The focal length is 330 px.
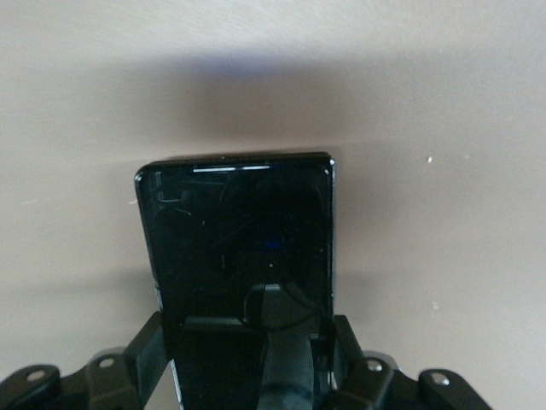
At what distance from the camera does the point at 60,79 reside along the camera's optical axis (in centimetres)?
12.5

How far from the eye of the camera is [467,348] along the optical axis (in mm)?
187

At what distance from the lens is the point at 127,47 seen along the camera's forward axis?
4.77 inches

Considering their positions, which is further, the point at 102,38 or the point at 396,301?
the point at 396,301

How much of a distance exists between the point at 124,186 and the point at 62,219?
0.04m

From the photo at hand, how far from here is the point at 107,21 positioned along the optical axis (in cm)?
11.8

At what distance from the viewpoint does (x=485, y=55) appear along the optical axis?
4.92 inches

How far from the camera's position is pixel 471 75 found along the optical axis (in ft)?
0.42

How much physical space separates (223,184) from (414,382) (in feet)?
0.30

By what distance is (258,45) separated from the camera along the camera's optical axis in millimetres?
122

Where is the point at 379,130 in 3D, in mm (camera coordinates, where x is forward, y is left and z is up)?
(136, -43, 31)

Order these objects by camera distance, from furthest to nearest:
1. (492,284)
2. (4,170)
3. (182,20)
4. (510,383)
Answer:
(510,383) → (492,284) → (4,170) → (182,20)

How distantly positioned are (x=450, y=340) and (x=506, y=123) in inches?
4.72

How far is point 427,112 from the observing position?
0.13 meters

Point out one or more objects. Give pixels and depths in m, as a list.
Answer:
- phone (235,248): 0.122 m

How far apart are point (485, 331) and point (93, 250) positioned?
0.21 meters

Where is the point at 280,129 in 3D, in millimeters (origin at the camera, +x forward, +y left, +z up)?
(135, -2, 31)

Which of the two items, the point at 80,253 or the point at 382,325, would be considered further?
the point at 382,325
